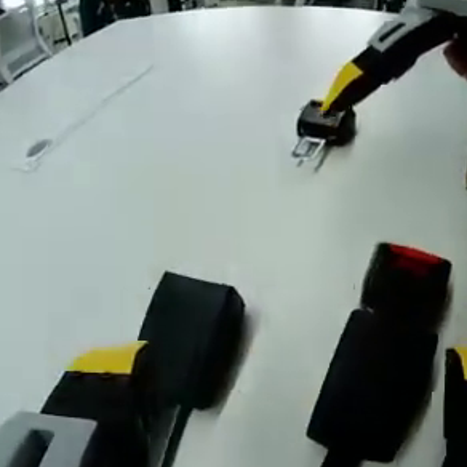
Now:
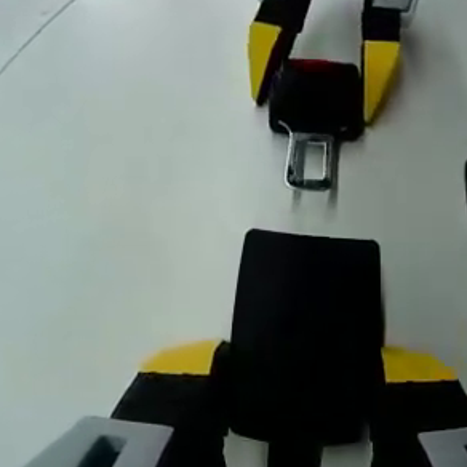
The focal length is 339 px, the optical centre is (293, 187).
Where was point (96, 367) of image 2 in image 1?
[96, 317]
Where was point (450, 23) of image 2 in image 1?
[450, 123]
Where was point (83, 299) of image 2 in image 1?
[104, 279]
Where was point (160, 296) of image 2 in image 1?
[147, 288]
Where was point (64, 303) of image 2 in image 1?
[92, 278]
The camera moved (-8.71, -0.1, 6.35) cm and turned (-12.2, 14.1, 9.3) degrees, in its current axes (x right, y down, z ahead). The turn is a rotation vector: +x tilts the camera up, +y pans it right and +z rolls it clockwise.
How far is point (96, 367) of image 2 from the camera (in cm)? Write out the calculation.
In image 1: (96, 317)
Lens distortion: too large to triangulate
Depth ≈ 11.5 cm
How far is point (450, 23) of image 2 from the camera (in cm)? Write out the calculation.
In image 1: (450, 123)
Lens distortion: too large to triangulate
Depth ≈ 28.2 cm
